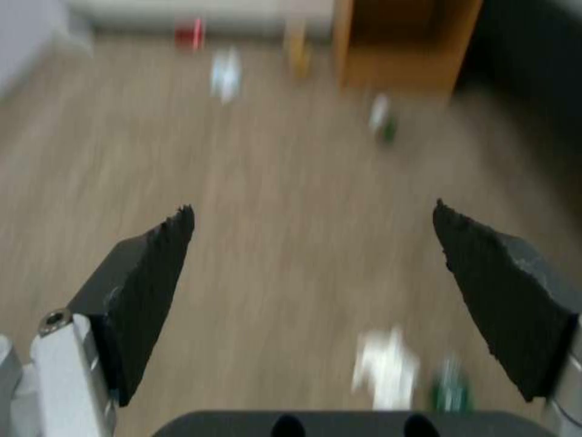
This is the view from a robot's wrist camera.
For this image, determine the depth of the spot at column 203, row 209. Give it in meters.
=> Roughly 0.697 meters.
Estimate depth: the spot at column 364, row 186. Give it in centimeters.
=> Roughly 75.2 centimeters.
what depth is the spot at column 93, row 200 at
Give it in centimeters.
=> 70.0 centimeters.
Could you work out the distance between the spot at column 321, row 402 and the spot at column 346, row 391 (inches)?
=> Just about 1.8 inches.
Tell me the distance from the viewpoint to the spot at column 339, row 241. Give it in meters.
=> Somewhere near 0.656 meters.
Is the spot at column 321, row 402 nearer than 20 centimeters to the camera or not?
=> nope
